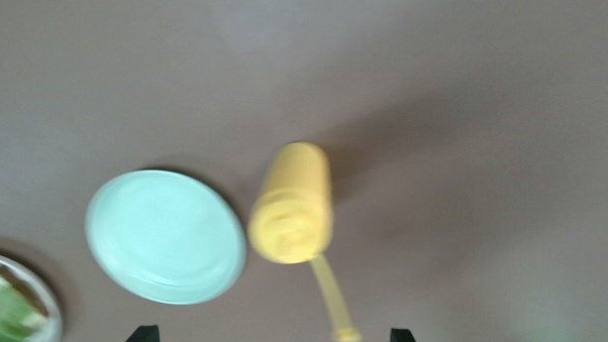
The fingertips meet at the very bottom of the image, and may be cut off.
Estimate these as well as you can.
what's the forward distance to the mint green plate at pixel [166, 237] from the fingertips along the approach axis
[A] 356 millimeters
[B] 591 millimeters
[A]
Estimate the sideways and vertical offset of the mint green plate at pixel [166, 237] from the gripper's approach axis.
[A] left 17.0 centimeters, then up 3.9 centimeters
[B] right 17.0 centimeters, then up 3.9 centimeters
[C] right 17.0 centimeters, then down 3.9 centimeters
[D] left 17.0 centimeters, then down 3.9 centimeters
[D]
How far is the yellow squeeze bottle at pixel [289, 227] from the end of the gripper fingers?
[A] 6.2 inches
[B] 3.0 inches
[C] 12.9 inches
[A]
